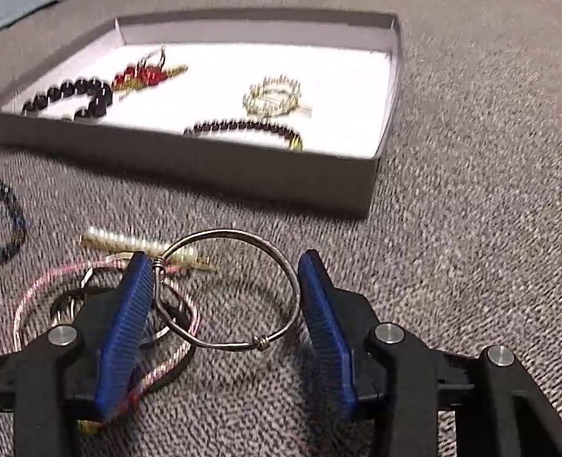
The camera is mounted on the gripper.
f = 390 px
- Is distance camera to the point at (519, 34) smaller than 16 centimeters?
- no
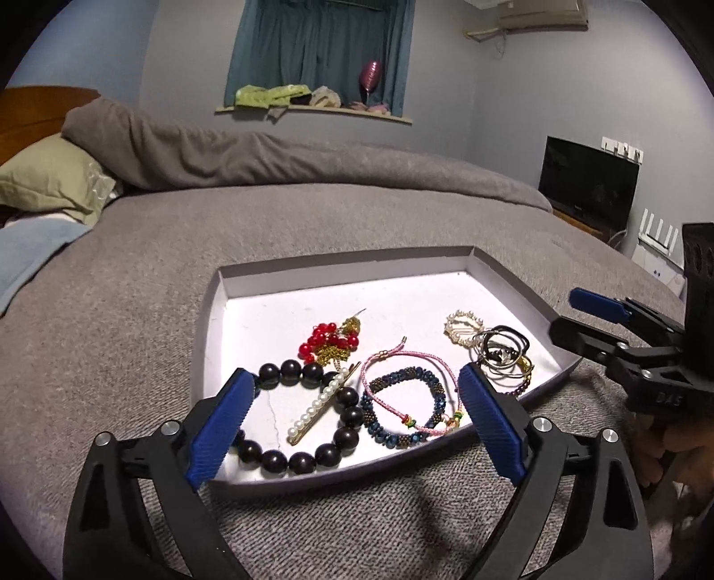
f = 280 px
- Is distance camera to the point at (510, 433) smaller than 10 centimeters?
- yes
